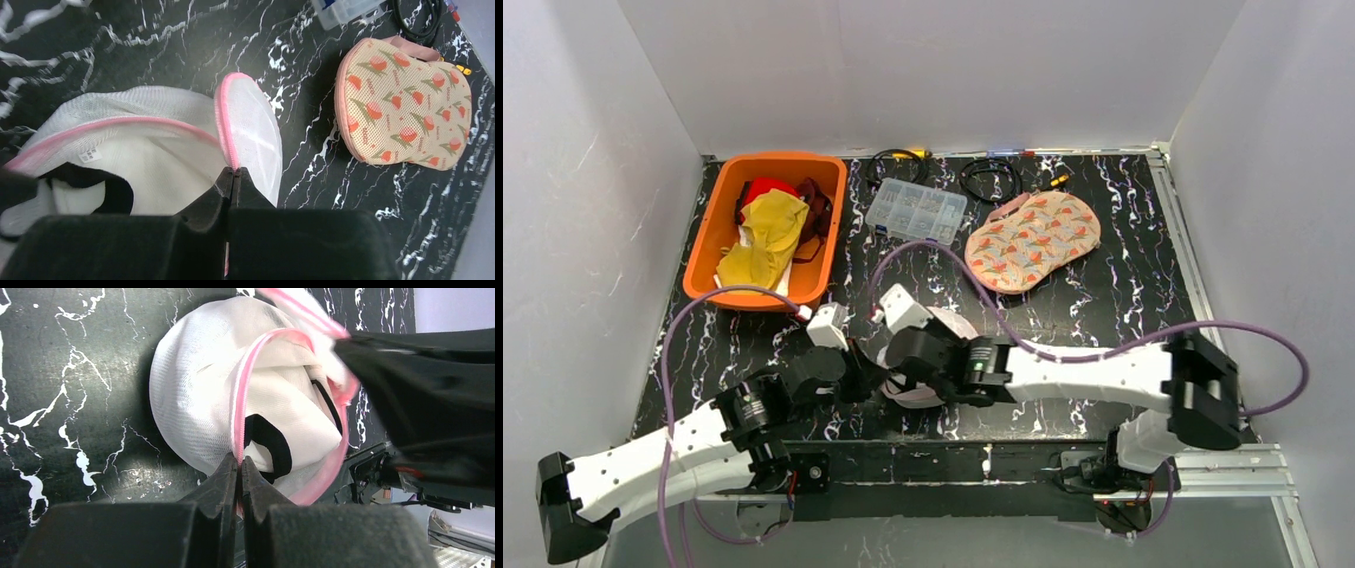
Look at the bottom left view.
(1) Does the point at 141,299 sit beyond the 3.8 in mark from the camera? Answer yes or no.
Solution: Yes.
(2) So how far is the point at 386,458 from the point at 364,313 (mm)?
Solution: About 267 mm.
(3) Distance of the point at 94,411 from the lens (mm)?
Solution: About 203 mm.
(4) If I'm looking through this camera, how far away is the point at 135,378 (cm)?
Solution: About 22.1 cm.
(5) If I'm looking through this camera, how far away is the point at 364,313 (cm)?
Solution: About 44.4 cm.
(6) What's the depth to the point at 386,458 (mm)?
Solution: About 472 mm.
